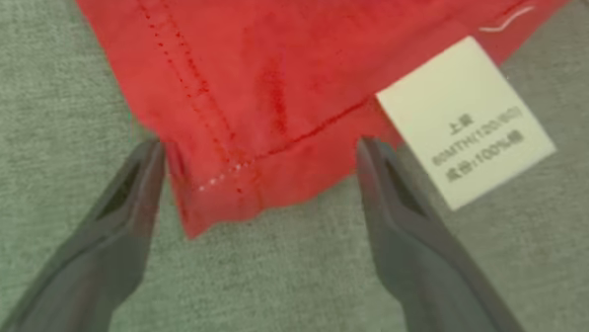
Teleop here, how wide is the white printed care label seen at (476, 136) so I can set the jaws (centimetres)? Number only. 2.7
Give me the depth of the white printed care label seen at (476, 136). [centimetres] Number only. 11.1
